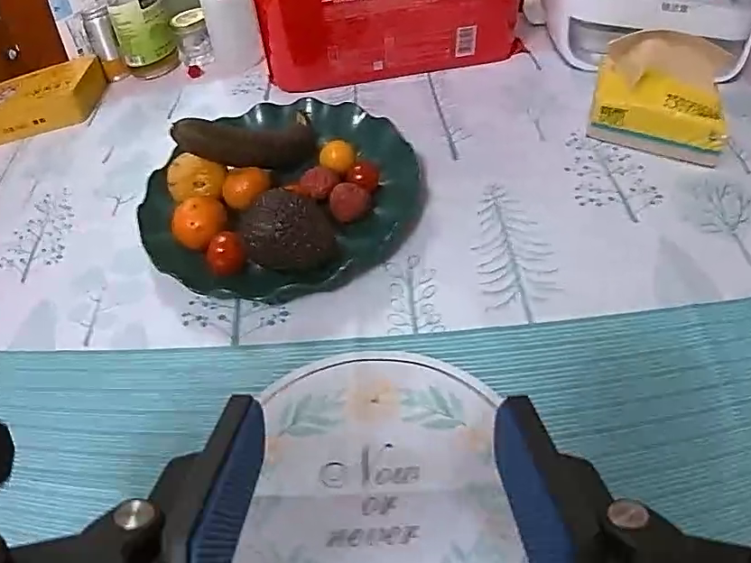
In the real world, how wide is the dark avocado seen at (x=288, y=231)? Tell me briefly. 6.1 cm, roughly.
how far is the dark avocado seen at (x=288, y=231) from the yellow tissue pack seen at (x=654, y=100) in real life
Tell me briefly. Estimated: 34.5 cm.
